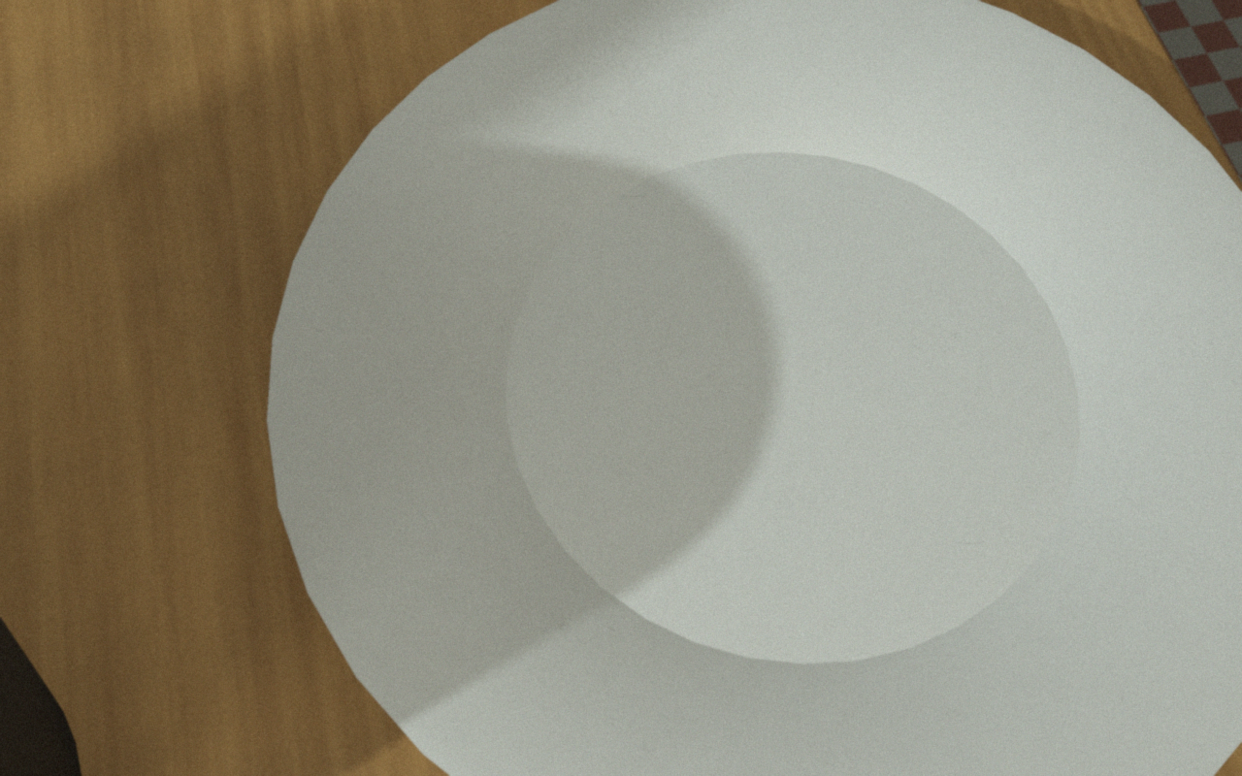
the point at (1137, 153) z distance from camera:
237 mm
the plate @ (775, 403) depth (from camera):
224 mm
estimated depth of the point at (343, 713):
203 mm
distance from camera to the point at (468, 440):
216 mm
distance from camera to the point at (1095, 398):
223 mm
